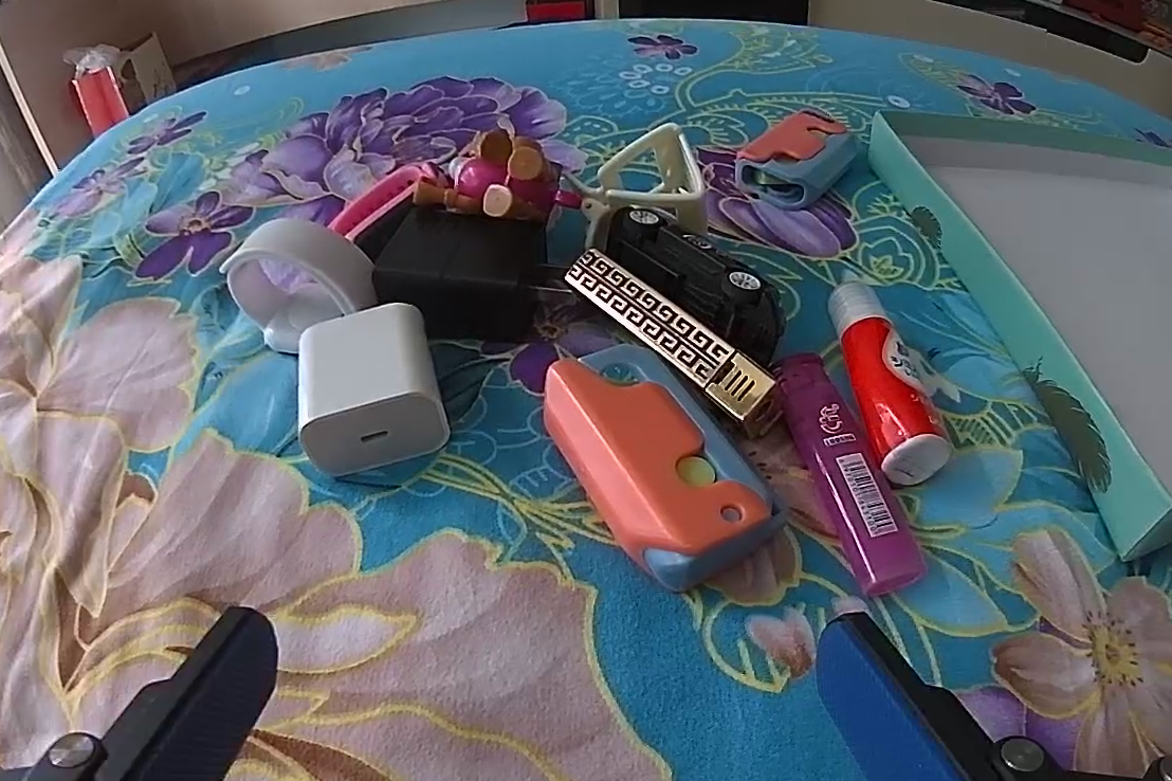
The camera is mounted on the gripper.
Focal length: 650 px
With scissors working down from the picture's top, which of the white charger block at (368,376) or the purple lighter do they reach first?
the white charger block
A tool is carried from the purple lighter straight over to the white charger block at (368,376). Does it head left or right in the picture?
left
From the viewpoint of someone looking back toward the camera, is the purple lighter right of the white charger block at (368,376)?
no
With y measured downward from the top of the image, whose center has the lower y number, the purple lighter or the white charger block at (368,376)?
the white charger block
